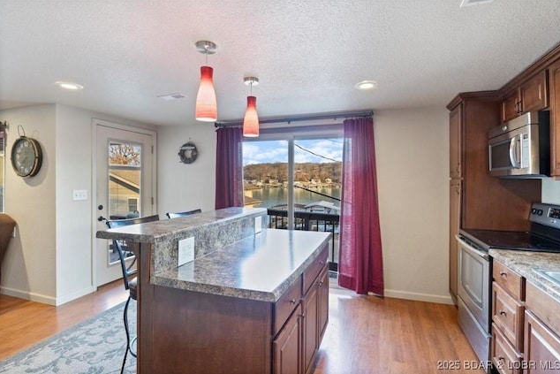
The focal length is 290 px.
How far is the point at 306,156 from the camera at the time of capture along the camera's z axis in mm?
3923

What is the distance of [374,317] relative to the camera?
296 centimetres

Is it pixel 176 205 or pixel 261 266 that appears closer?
pixel 261 266

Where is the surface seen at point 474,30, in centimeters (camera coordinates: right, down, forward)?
(109, -87, 163)

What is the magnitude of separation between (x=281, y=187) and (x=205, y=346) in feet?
9.31

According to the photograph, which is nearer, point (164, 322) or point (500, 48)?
point (164, 322)

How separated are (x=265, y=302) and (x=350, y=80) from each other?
6.31ft

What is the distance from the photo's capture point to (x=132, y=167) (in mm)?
4209

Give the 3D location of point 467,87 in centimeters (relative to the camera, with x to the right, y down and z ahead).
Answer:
(165, -88, 257)

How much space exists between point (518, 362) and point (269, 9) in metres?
2.38

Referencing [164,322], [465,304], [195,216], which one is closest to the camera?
[164,322]

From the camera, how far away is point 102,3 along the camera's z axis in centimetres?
140

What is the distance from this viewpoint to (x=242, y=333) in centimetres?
131

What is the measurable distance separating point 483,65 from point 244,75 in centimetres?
177

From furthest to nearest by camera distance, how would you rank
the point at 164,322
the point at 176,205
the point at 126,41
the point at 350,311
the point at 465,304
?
the point at 176,205, the point at 350,311, the point at 465,304, the point at 126,41, the point at 164,322

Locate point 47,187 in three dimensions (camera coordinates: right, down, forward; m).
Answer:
(-2.58, 0.01, 3.25)

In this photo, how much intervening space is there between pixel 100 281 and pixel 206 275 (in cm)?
314

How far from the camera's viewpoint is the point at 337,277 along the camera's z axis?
3.68m

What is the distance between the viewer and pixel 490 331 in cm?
205

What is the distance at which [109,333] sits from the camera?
2616 mm

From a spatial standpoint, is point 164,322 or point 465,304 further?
point 465,304

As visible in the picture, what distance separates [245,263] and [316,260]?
63 cm

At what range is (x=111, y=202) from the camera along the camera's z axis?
390 centimetres
